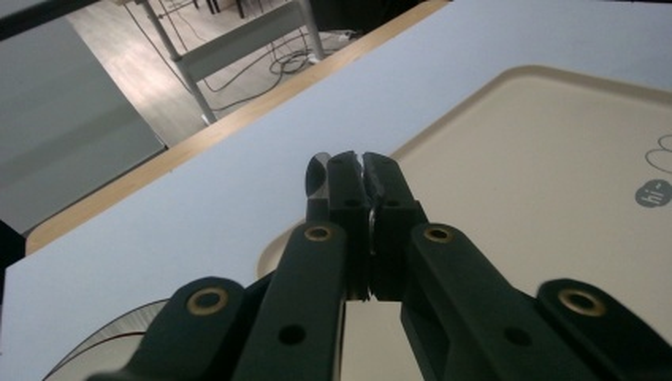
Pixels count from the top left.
Are the camera and the surface at (569, 219) separated by more than 0.2 m? True or false? -> true
i need the depth for the surface at (87, 169) -> about 1.59 m
The surface at (168, 137) is further than the surface at (194, 202) by how much? -> about 1.66 m
Please identify which of the surface at (179, 119) and the surface at (49, 126) is nearest the camera. -> the surface at (49, 126)
Please report the distance between the lens and the surface at (265, 256). -> about 0.29 m
